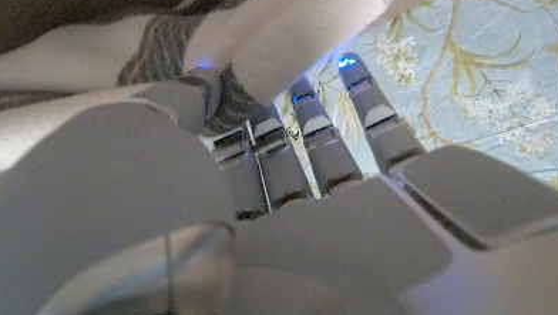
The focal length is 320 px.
How far back from the lens is the spot at pixel (450, 56)? Report lengths in centimetres.
58 cm.
Checking: how far is the spot at pixel (460, 93) from my camera right now? Report lengths in centimetres.
58 cm.
How far would I have to move to get from the spot at pixel (497, 91) to the spot at pixel (541, 0) in a straight line? Report lengths in centimetres.
15 cm.
How far does the spot at pixel (497, 91) lie from the point of view of this shot? Report lengths in centimetres.
56 cm.
Say the depth of the spot at pixel (543, 123). Report lengths in centimetres.
54 cm.
